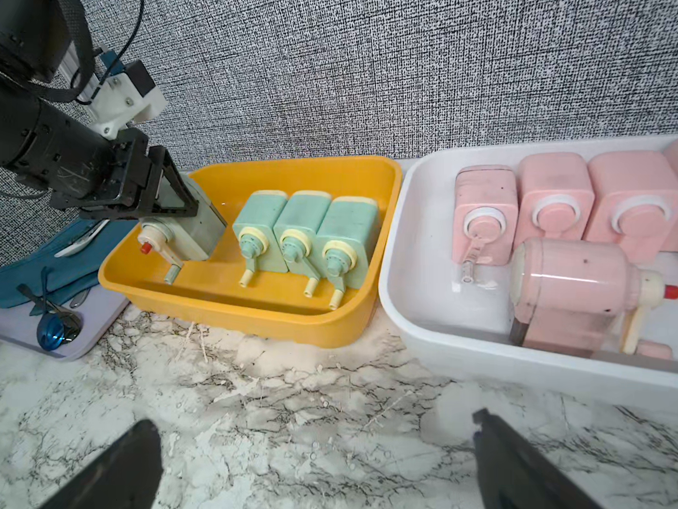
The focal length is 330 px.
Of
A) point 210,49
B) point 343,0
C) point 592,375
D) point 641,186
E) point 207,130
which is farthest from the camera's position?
point 207,130

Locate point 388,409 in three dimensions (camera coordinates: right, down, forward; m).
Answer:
(0.042, 0.125, 0.286)

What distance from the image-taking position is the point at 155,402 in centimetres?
33.6

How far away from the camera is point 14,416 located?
361mm

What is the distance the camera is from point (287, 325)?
28.8 cm

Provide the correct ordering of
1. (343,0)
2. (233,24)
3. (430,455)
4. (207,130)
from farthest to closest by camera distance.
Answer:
(207,130) > (233,24) > (343,0) > (430,455)

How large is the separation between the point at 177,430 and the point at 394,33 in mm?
546

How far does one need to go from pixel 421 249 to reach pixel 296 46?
0.38 meters

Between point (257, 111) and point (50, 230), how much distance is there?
19.45 inches

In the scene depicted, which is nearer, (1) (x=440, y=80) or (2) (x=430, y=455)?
(2) (x=430, y=455)

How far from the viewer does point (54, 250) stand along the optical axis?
56.9 cm

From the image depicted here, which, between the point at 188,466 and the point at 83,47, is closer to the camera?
the point at 83,47

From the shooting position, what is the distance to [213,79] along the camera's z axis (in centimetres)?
61.0

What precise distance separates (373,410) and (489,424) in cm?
21.2

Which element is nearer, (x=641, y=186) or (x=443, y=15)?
(x=641, y=186)

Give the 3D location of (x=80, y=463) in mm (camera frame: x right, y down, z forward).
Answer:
(-259, 195, 306)

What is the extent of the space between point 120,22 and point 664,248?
86.2 cm

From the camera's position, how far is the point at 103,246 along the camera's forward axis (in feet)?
1.82

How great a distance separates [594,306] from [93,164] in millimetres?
383

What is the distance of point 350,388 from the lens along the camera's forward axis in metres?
0.30

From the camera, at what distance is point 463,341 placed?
236mm

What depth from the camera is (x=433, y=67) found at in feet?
1.61

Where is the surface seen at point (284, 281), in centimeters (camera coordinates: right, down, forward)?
(-7.2, 3.3, 41.4)
